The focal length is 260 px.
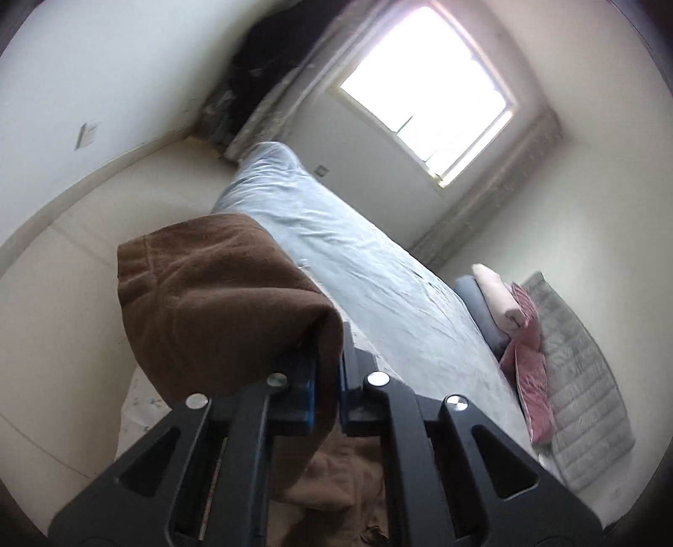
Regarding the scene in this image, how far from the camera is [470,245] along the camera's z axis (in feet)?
7.595

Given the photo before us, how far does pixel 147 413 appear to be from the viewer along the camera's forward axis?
6.27 inches

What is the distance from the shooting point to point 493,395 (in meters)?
0.823

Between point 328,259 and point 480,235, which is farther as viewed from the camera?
point 480,235

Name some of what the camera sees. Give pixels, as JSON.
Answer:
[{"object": "window", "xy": [425, 92]}]

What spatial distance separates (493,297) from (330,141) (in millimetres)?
1562

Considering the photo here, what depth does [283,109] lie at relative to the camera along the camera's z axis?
51.72 inches

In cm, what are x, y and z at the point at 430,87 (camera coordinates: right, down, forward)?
(87.1, -150.2, 164.9)

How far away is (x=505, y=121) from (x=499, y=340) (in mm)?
1968

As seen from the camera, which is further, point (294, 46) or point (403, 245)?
point (403, 245)

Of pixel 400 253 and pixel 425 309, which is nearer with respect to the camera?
pixel 425 309

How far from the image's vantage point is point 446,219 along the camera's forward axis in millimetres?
2213

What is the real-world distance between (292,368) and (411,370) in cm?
53.8

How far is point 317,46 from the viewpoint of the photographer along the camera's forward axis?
3.602 ft

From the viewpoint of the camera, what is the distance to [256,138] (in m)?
1.401

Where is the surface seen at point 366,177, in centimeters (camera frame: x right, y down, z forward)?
(31.7, -71.5, 197.2)

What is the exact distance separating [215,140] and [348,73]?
1.046 meters

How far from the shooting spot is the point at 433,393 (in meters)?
0.525
